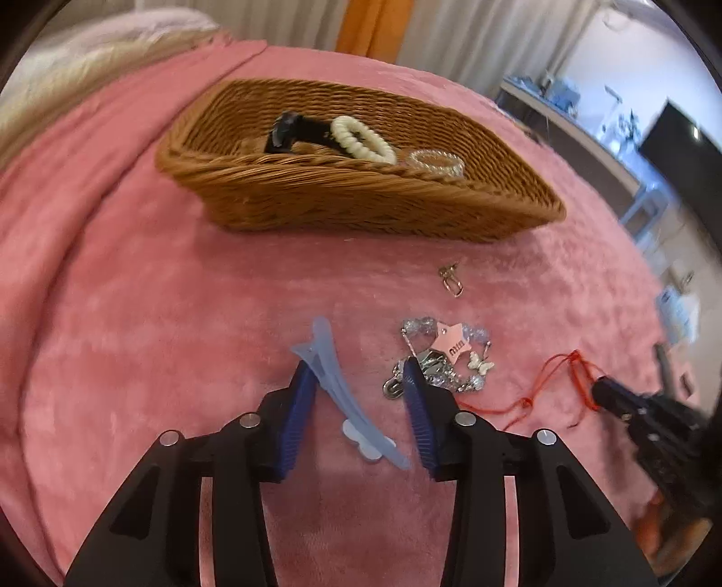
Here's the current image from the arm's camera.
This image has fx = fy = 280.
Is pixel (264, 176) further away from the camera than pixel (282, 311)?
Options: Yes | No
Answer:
No
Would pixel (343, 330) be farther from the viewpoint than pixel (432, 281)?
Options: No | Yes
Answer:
No
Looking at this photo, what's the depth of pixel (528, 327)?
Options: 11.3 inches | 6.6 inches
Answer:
6.6 inches
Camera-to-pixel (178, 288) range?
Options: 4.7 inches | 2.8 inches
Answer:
4.7 inches
